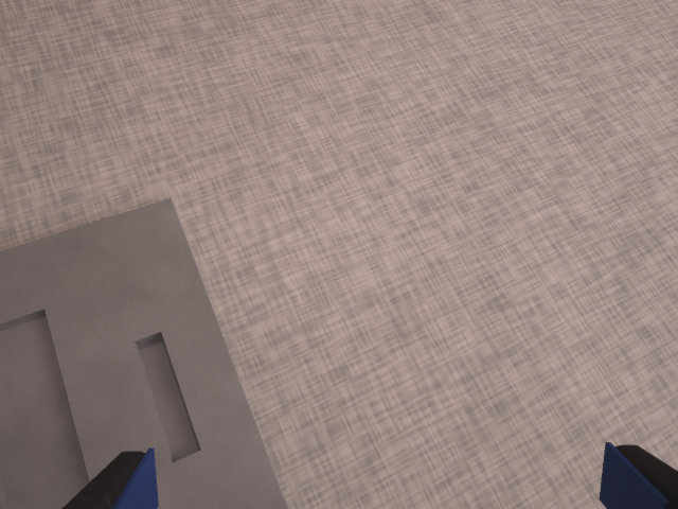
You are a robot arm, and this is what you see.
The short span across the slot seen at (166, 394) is 0.012 m.
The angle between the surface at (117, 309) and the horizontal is 0 deg.
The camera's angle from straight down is 24 deg.
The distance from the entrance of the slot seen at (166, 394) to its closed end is 0.005 m.
